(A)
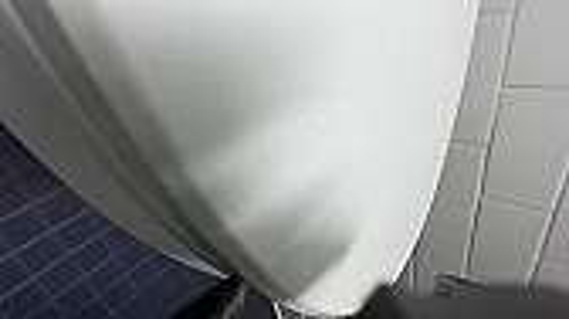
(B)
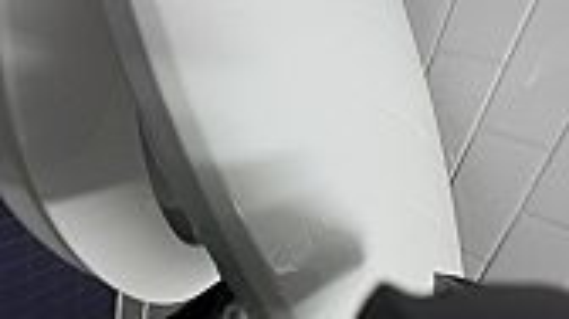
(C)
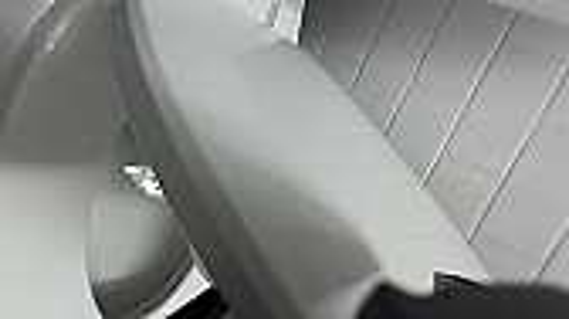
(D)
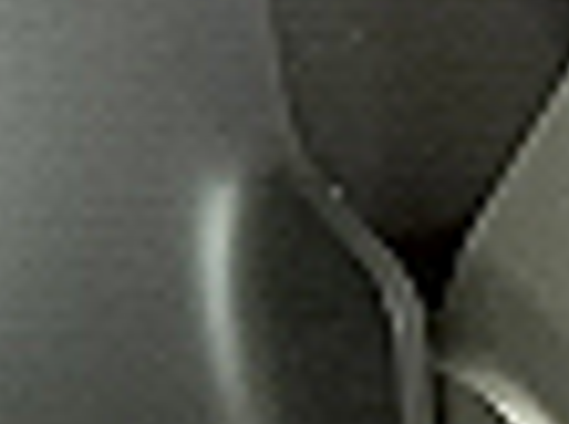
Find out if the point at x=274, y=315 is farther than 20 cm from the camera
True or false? True.
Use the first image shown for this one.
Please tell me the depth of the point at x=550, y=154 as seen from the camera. Approximately 34.7 cm.
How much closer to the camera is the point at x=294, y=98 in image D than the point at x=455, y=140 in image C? 18.2 cm.
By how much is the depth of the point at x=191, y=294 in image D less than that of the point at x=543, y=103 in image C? 19.3 cm.
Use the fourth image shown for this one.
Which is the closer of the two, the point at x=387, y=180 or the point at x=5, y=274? The point at x=5, y=274.
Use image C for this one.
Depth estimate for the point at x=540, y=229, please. Approximately 44.0 cm.
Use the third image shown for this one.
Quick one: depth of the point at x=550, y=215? Approximately 43.5 cm.
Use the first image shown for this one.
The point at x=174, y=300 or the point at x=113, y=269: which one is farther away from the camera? The point at x=174, y=300.
